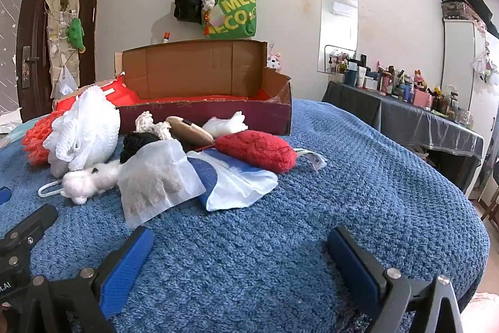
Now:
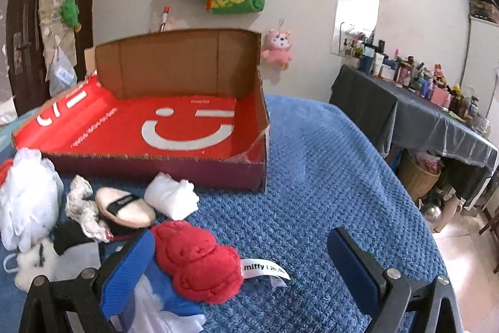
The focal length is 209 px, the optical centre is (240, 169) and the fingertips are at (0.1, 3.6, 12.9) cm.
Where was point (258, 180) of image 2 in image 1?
[285, 124]
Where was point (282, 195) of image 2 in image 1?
[302, 136]
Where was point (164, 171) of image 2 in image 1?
[216, 115]
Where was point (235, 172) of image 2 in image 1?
[270, 114]
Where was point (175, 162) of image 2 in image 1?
[228, 103]
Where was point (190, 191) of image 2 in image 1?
[242, 120]
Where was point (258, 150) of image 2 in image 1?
[286, 95]
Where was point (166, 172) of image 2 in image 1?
[217, 116]
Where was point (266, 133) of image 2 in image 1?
[290, 82]
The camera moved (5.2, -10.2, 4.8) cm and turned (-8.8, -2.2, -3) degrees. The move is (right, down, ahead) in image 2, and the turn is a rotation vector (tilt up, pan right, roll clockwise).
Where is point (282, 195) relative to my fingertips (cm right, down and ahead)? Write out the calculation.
Match in image 1: (302, 136)
Lens distortion: small
Corrected for the turn = (302, 136) rotated by (8.8, 2.2, 3) degrees = (316, 105)
Parallax in y = 105 - 195 = -90 px
Pixels from centre = 105 - 169 = -64 px
Depth = (focal length * move down - pixels from centre * move ahead) / parallax = (209 * (-10.2) - (-64) * 4.8) / (-90) = (-2131.8 - (-307.2)) / (-90) = -1824.6 / (-90) = 20.3 cm
Right of the camera = (x - centre x) * depth / focal length = (282 - 240) * 20.3 / 209 = 4.1 cm
Down from the camera = (y - centre y) * depth / focal length = (195 - 169) * 20.3 / 209 = 2.5 cm
From the fingertips = (right, down, depth) - fingertips = (4.1, 2.5, 20.3) - (0.1, 3.6, 12.9) = (4.0, -1.1, 7.4) cm
Would closing now pinch that exact spot? no
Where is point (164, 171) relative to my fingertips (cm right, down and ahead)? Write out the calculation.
Match in image 1: (216, 115)
Lens distortion: small
Corrected for the turn = (216, 115) rotated by (8.8, 2.2, 3) degrees = (227, 78)
Parallax in y = 78 - 171 = -93 px
Pixels from centre = 78 - 169 = -91 px
Depth = (focal length * move down - pixels from centre * move ahead) / parallax = (209 * (-10.2) - (-91) * 4.8) / (-93) = (-2131.8 - (-436.8)) / (-93) = -1695 / (-93) = 18.2 cm
Right of the camera ~ -6.9 cm
Down from the camera ~ 0.2 cm
From the fingertips = (right, down, depth) - fingertips = (-6.9, 0.2, 18.2) - (0.1, 3.6, 12.9) = (-7.0, -3.4, 5.3) cm
Would closing now pinch that exact spot? no
